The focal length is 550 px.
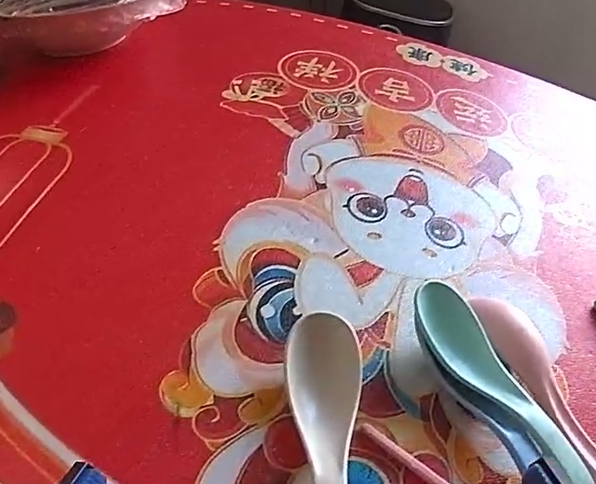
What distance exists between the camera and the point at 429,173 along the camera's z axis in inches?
15.49

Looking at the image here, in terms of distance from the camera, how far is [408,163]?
1.306 ft

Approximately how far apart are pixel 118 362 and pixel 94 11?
0.31 metres

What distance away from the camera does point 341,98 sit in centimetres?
45.5

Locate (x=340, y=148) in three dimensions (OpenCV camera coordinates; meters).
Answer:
(0.031, -0.069, 0.401)

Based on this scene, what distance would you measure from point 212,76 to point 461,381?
337 mm

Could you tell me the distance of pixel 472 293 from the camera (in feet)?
1.03

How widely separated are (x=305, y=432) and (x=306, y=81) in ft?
1.09

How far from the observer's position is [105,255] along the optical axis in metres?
0.30

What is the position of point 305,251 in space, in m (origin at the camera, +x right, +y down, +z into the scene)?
(0.004, 0.006, 0.320)

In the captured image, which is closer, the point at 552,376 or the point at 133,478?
the point at 133,478

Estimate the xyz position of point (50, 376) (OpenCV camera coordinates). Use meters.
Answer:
(-0.121, 0.063, 0.242)

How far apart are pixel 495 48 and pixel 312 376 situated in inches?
47.37

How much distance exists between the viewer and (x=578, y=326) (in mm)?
306

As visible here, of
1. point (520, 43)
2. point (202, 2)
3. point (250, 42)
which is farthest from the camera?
point (520, 43)

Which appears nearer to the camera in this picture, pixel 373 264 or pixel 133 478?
pixel 133 478

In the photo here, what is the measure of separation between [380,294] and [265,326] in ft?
0.23

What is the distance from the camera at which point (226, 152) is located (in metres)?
0.38

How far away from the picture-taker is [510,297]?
1.034 feet

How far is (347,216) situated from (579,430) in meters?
0.19

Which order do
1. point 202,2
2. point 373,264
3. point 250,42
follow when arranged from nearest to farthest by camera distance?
point 373,264
point 250,42
point 202,2

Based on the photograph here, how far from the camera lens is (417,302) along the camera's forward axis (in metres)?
0.26

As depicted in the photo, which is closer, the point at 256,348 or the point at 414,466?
the point at 414,466
